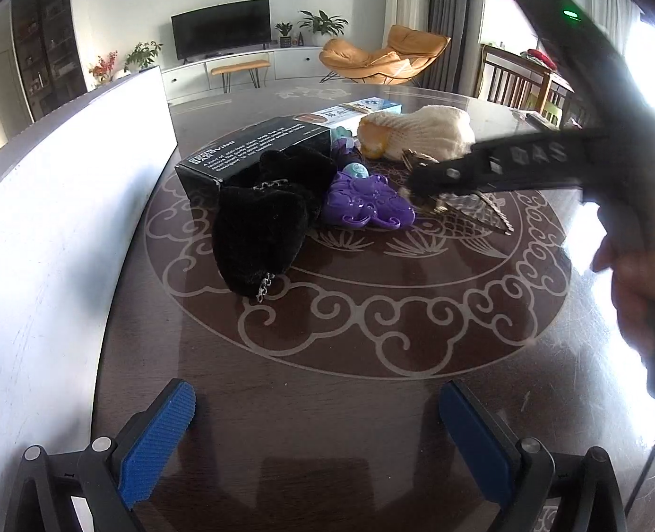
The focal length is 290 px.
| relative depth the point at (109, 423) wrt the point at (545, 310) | -4.8 cm. |
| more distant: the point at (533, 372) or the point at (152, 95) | The point at (152, 95). |
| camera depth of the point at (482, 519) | 7.0 cm. |
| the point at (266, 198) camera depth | 12.4 cm. |
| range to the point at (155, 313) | 13.4 cm. |
